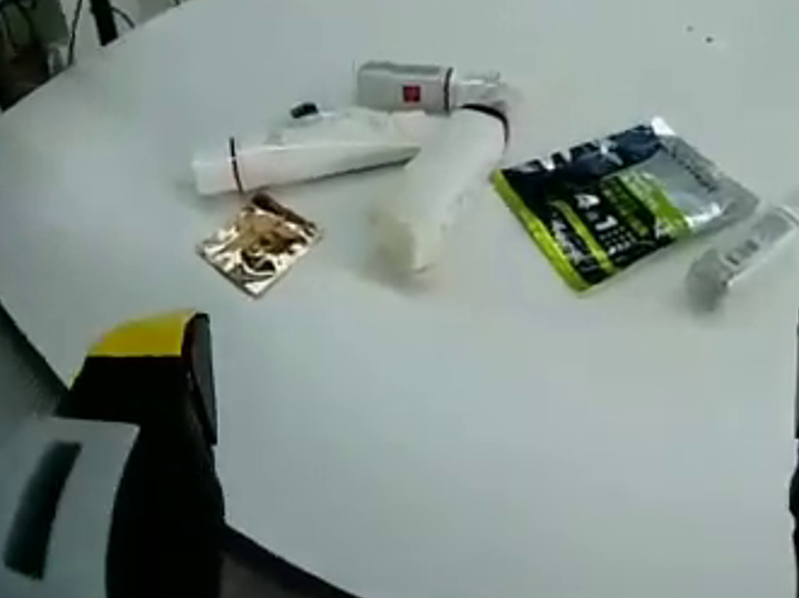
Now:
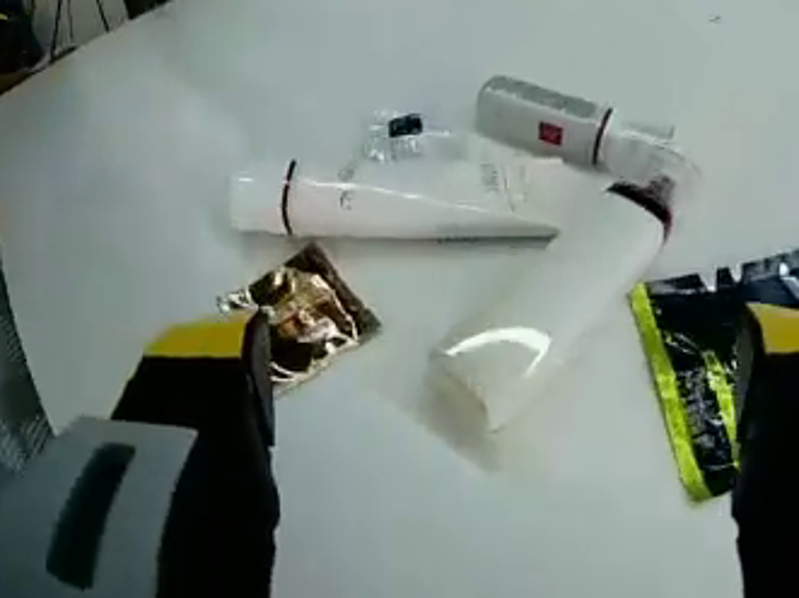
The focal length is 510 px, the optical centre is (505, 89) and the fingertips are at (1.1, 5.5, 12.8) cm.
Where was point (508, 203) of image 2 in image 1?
[391, 137]
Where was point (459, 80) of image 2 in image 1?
[336, 75]
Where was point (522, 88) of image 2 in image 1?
[387, 66]
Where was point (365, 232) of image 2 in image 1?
[297, 176]
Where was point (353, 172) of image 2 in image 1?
[279, 136]
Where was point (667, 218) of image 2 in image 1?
[506, 125]
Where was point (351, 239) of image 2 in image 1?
[287, 184]
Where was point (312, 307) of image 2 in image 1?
[271, 231]
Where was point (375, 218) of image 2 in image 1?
[302, 163]
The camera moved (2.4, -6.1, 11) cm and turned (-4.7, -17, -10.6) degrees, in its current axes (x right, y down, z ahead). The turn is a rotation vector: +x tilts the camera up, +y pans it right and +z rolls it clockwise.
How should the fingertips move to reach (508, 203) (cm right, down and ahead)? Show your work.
Same point in image 1: (391, 137)
Lens distortion: small
Without the rotation = (391, 137) rotated by (4.7, 17, 10.6) degrees = (541, 87)
Disparity in y = 87 - 203 = -116 px
Pixels from centre = 87 - 89 = -2 px
Depth = (focal length * move down - pixels from centre * move ahead) / disparity = (510 * (-6.1) - (-2) * 11) / (-116) = (-3111 - (-22)) / (-116) = -3089 / (-116) = 26.6 cm
Right of the camera ~ 0.1 cm
Down from the camera ~ 6.1 cm
From the fingertips = (right, down, depth) - fingertips = (0.1, 6.1, 26.6) - (1.1, 5.5, 12.8) = (-1.0, 0.6, 13.8) cm
Between the fingers? no
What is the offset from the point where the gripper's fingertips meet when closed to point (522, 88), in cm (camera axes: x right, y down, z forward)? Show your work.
Same point in image 1: (387, 66)
Lens distortion: small
Without the rotation = (387, 66) rotated by (4.7, 17, 10.6) degrees = (549, 18)
Disparity in y = 18 - 88 = -70 px
Pixels from centre = 18 - 89 = -71 px
Depth = (focal length * move down - pixels from centre * move ahead) / disparity = (510 * (-6.1) - (-71) * 11) / (-70) = (-3111 - (-781)) / (-70) = -2330 / (-70) = 33.3 cm
Right of the camera = (x - centre x) * depth / focal length = (522 - 505) * 33.3 / 510 = 1.1 cm
Down from the camera = (y - centre y) * depth / focal length = (88 - 89) * 33.3 / 510 = -0.1 cm
From the fingertips = (right, down, depth) - fingertips = (1.1, -0.1, 33.3) - (1.1, 5.5, 12.8) = (0.0, -5.6, 20.5) cm
Between the fingers? no
